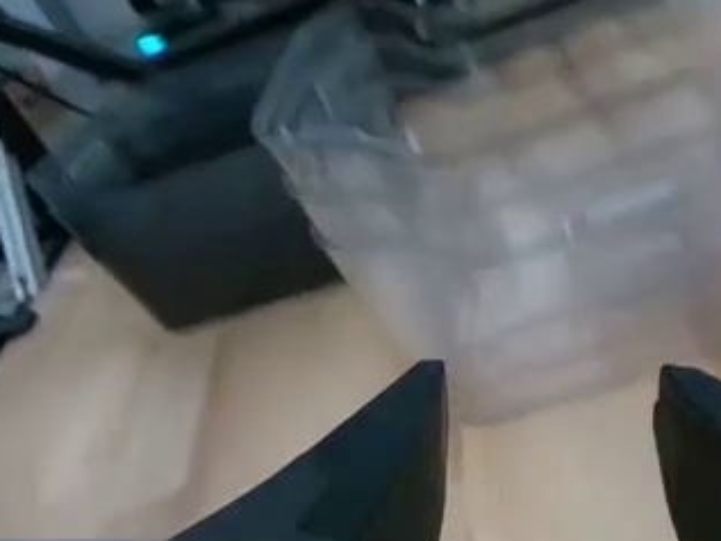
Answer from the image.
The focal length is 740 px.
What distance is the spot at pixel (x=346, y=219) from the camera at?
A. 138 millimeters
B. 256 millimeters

B.

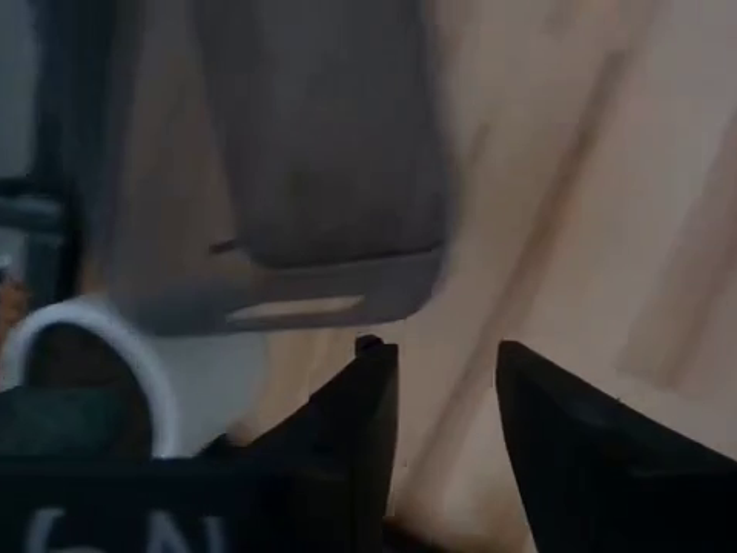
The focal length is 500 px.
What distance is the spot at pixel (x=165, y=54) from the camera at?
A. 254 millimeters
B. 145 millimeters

A.

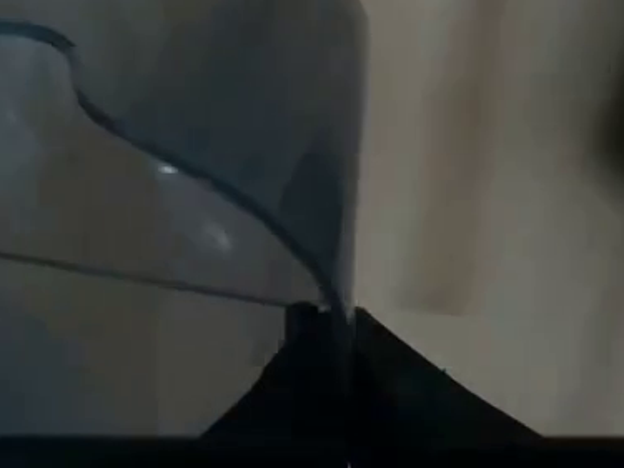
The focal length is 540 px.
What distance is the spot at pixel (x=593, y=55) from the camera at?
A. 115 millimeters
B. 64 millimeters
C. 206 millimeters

C.

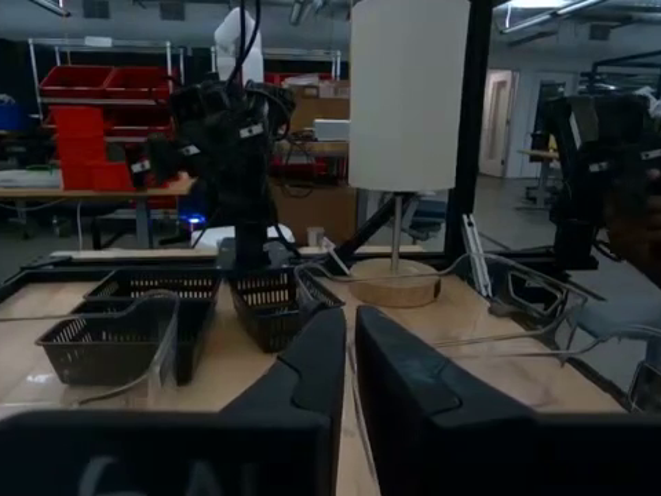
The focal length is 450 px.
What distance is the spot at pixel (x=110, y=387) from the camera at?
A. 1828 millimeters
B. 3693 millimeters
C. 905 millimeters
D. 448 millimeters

D.

